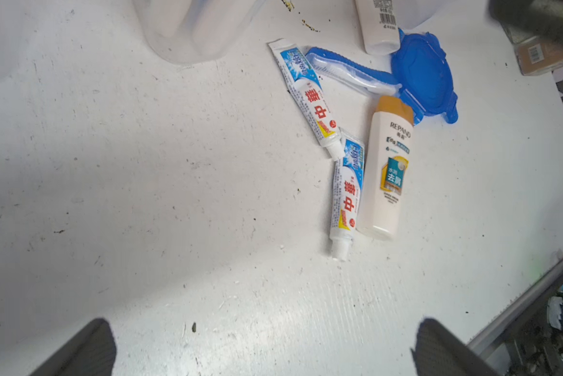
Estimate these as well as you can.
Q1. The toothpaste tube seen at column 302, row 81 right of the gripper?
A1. yes

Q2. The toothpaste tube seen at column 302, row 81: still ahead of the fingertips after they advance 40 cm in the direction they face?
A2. no

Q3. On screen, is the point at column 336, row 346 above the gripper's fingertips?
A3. no

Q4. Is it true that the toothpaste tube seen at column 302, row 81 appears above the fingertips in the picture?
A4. yes

